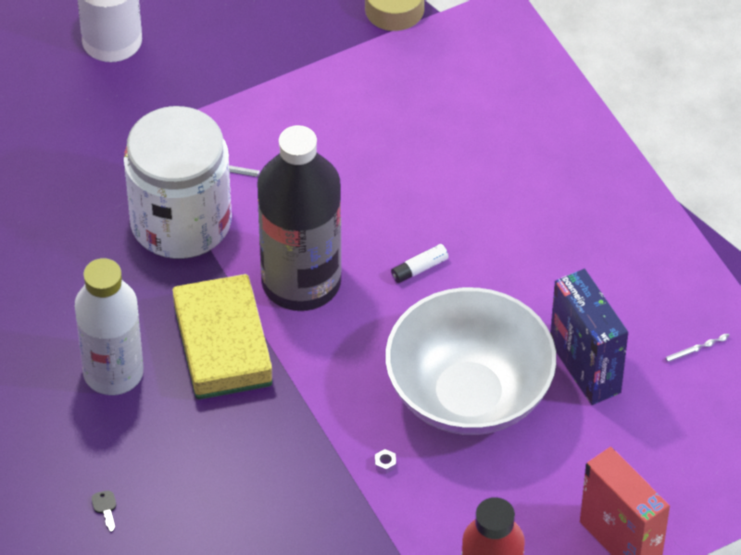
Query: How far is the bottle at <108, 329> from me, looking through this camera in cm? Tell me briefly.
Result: The depth is 256 centimeters.
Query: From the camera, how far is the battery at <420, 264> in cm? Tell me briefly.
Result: Its depth is about 270 centimeters.
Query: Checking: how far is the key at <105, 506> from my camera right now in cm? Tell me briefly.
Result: Looks like 256 centimeters.
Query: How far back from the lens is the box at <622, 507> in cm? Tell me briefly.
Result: 247 centimeters.
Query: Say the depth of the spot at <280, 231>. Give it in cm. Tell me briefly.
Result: Somewhere near 260 centimeters.
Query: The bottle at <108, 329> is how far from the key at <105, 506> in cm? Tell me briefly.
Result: Just about 14 centimeters.
